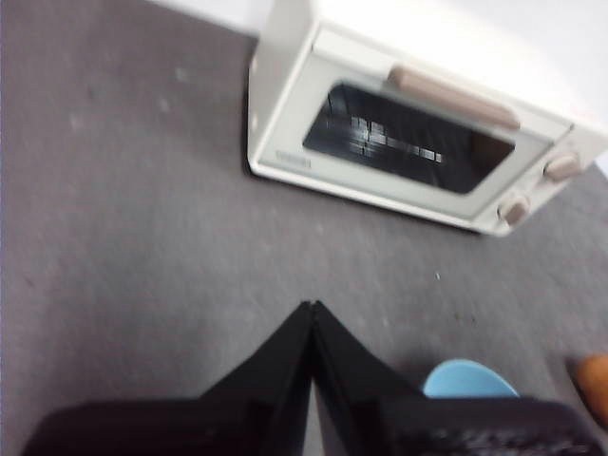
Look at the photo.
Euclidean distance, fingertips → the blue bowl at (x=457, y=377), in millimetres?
296 mm
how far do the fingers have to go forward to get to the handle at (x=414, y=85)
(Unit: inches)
10.9 in
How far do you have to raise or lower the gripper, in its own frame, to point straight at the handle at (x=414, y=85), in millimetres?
up 57 mm
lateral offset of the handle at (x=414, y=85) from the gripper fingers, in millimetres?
right 86 mm
